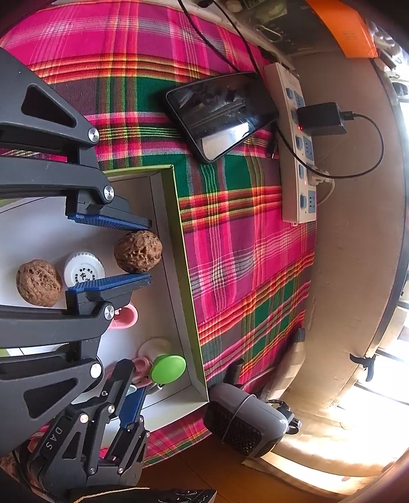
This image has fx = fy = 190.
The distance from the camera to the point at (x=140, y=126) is 4.7 in.
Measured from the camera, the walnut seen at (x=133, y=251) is 4.2 in away.
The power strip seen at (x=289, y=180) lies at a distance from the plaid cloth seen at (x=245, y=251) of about 4.6 in.
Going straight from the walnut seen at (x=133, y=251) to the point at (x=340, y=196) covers 15.1 in.
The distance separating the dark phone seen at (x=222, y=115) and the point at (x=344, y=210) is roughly 12.2 in.
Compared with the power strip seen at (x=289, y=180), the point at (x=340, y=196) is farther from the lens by 2.8 in.
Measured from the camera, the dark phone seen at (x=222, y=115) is 5.8 in away.
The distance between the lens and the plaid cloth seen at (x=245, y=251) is 8.1 in.
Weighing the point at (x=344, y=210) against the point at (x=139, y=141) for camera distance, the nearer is the point at (x=139, y=141).
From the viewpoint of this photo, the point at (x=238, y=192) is 7.3 in away.
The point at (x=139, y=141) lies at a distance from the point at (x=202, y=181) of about 2.5 in.
